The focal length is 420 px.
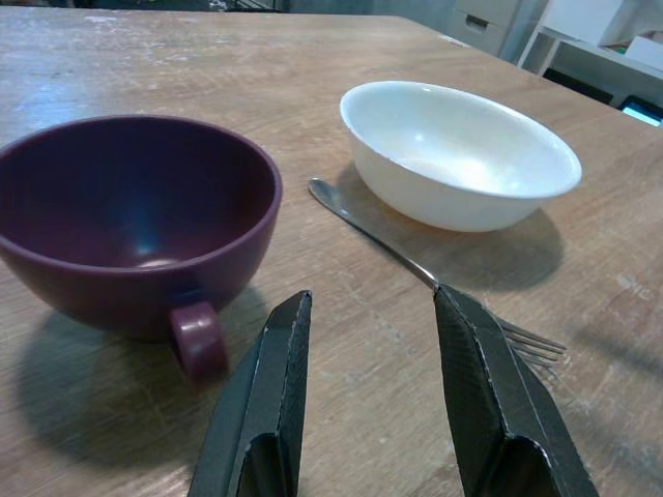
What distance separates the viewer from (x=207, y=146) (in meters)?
0.18

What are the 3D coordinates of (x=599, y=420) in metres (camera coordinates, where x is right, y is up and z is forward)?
(0.117, -0.077, 0.182)

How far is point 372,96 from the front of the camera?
30.4 centimetres

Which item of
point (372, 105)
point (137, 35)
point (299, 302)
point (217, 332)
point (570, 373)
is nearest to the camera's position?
point (299, 302)

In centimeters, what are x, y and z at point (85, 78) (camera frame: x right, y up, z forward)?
(-20.5, 13.9, 34.7)

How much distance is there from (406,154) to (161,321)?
237 mm

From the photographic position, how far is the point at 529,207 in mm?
239

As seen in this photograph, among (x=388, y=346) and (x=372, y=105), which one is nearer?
(x=388, y=346)

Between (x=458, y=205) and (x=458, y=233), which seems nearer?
(x=458, y=205)

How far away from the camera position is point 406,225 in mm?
270

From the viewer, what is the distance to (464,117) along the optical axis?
1.116ft

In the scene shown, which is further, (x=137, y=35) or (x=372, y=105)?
(x=137, y=35)

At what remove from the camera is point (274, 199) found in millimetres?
153

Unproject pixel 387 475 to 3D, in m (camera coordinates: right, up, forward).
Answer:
(0.020, -0.082, 0.149)

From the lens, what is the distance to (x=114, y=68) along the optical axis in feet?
1.22

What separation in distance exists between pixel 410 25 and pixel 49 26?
1.835 feet

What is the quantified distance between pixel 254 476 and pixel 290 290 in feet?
0.48

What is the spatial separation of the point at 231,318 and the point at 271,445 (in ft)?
0.42

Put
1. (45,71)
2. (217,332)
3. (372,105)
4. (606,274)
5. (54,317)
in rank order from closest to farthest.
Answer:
1. (217,332)
2. (54,317)
3. (606,274)
4. (372,105)
5. (45,71)

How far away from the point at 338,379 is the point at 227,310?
0.195ft

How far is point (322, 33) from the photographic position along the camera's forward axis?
58.9cm

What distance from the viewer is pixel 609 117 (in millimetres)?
545

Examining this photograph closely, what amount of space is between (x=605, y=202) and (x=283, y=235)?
0.28 meters
